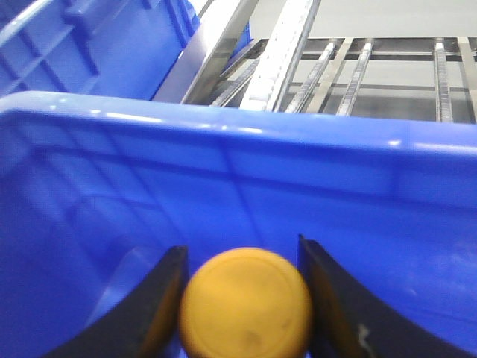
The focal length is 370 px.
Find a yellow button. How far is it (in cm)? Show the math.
Location: (246, 305)
Endpoints: (181, 303), (310, 303)
Apparent size = 310 - 181 = 129 px
Real size ~ 3.4 cm
Distance = focal length * real size / apparent size = 370 * 3.4 / 129 = 9.8 cm
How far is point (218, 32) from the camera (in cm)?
47.5
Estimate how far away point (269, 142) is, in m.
0.145
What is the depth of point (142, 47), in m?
0.398
